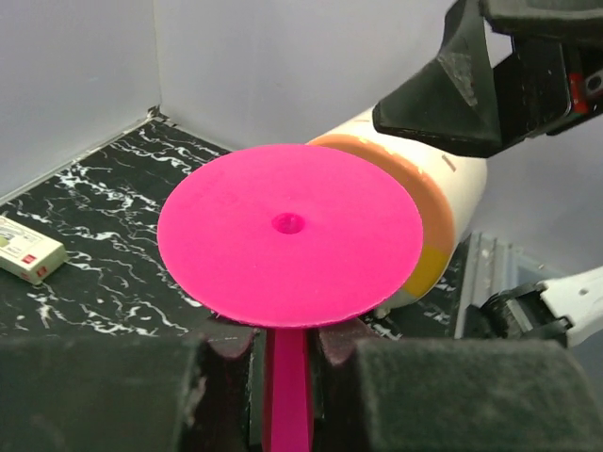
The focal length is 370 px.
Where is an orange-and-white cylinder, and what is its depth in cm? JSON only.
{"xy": [445, 183], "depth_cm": 38.6}
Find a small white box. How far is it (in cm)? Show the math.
Position in the image: (30, 254)
Edge pixels: (16, 275), (36, 231)
Size in pixels = sqrt((36 - 16)^2 + (275 - 231)^2) = 48 px
Real size ≈ 6.2 cm
Depth = focal length * real size / size in pixels = 370 * 6.2 / 48 = 47.8 cm
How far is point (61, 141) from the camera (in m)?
0.67
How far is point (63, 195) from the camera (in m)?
0.61
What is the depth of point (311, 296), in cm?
8.3
